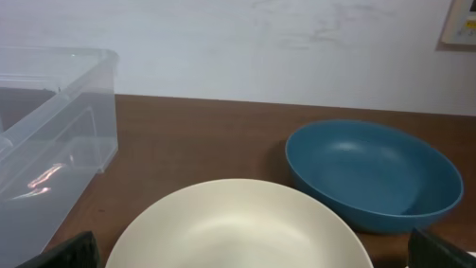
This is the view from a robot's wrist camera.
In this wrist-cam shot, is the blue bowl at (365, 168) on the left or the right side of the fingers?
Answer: right
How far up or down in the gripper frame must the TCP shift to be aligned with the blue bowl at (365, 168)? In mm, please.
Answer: down 152
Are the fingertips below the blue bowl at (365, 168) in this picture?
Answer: yes
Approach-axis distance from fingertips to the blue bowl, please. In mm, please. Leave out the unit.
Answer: 306
